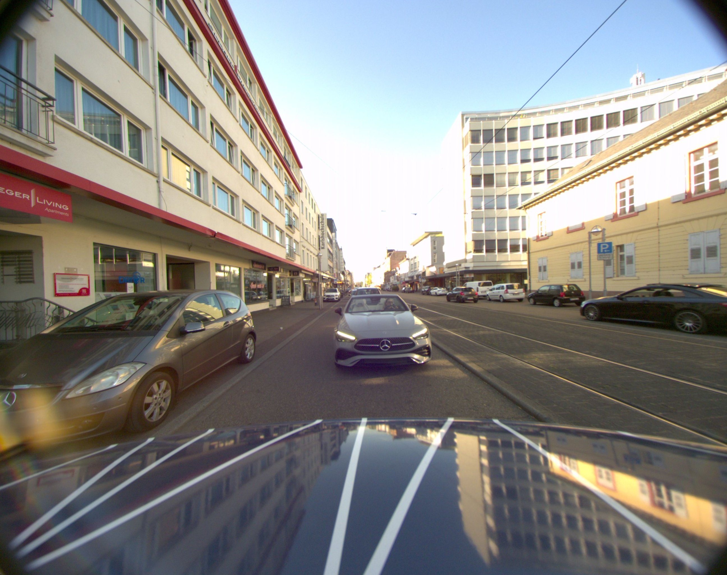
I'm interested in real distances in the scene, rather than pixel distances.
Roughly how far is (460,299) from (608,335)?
1483 cm

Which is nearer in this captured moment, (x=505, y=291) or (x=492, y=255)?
(x=505, y=291)

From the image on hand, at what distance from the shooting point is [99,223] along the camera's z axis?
6.04 metres

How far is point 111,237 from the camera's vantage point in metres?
6.75

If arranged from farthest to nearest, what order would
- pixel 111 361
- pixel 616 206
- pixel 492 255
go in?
pixel 492 255 > pixel 616 206 > pixel 111 361

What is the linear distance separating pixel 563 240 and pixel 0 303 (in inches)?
1112

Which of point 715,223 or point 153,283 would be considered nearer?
point 153,283

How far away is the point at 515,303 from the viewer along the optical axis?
21.4 meters

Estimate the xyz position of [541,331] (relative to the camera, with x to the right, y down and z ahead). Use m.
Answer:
(5.80, 1.36, 8.41)

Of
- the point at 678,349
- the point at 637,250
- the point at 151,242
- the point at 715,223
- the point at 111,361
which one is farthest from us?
the point at 637,250

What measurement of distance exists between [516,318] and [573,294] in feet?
23.9

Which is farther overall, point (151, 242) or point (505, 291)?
point (505, 291)

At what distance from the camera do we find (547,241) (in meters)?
22.2

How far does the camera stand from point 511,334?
26.3 ft

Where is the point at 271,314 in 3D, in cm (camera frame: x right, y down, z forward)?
(-619, 159, 1701)

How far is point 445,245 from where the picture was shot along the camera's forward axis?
48120 mm

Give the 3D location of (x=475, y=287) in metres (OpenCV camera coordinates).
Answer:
(11.74, -0.27, 27.13)

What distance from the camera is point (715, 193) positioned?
1186 centimetres

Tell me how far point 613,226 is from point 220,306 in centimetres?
2250

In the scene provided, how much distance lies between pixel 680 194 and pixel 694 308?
10.5 metres

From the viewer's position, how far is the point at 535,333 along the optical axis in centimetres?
796

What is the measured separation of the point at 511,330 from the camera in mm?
8651

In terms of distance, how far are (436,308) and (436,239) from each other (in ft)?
144
